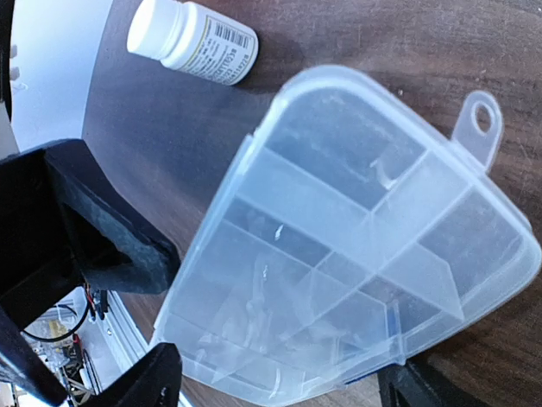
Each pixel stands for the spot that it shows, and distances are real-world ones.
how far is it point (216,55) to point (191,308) Close to 4.2in.
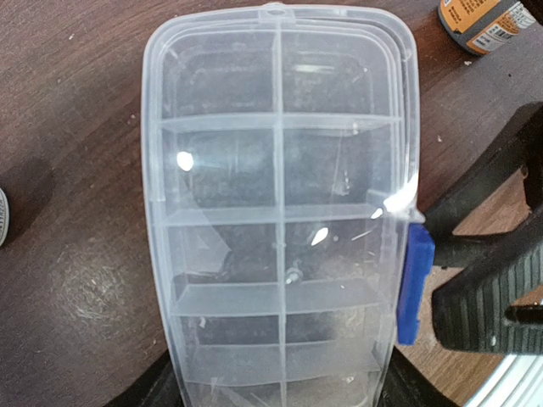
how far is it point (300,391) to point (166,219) Close to 2.4in.
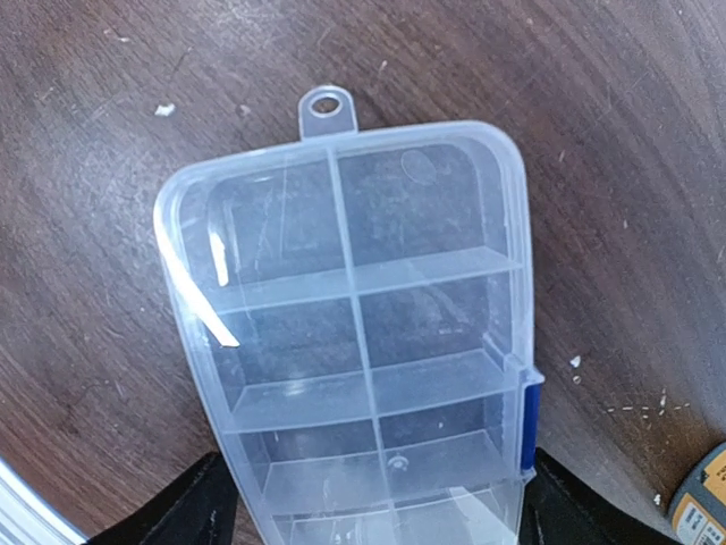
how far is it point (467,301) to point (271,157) Close to 2.0in.
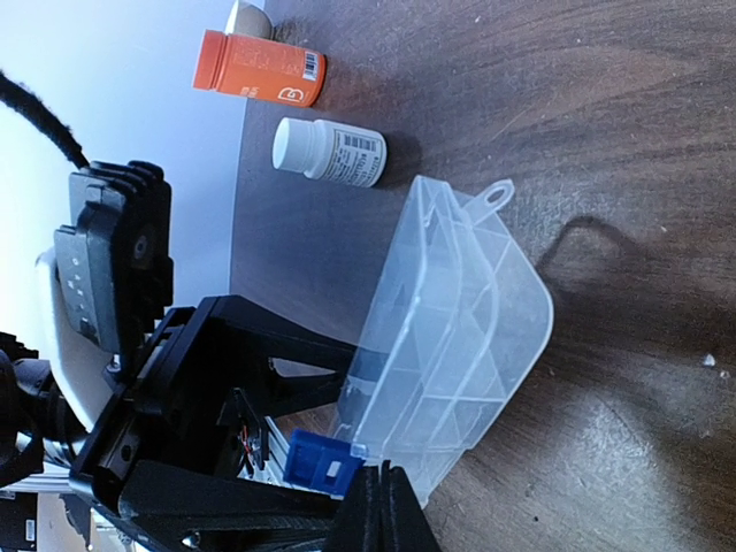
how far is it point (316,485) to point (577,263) Close to 4.2in.
